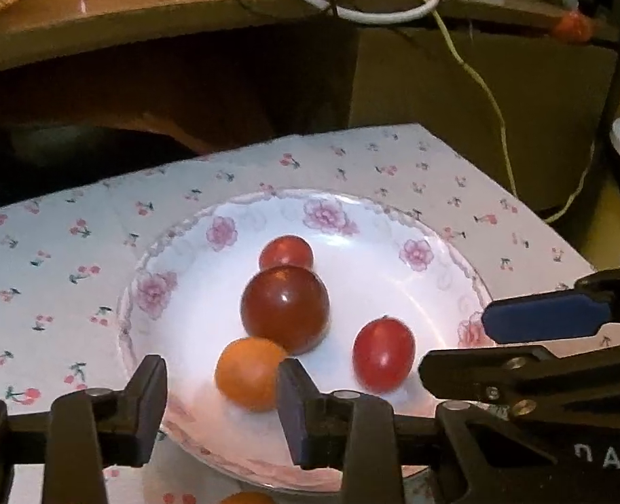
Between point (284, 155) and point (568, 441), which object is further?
point (284, 155)

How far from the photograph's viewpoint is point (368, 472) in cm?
7.6

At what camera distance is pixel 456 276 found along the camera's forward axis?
0.27 m

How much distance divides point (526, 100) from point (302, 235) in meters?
0.37

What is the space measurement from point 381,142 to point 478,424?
35.3 cm

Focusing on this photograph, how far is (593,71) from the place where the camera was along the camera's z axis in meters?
0.55

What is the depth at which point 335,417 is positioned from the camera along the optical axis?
10.6 centimetres

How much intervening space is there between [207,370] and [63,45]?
20.7 cm

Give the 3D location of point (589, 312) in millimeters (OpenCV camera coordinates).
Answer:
(104, 22, 164)

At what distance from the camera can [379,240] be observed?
0.29 m

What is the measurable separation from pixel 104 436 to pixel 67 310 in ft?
0.60

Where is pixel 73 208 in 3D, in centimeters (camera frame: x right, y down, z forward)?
(-16.0, -3.0, 31.7)

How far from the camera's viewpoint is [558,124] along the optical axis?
22.28 inches

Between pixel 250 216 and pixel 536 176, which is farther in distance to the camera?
pixel 536 176

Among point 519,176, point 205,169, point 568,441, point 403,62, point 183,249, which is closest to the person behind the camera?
point 568,441

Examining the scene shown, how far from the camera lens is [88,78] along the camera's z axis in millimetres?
373

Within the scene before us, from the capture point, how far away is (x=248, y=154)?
0.38 m

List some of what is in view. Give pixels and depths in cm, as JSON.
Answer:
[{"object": "dark red round fruit", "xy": [284, 308], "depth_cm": 22.5}]
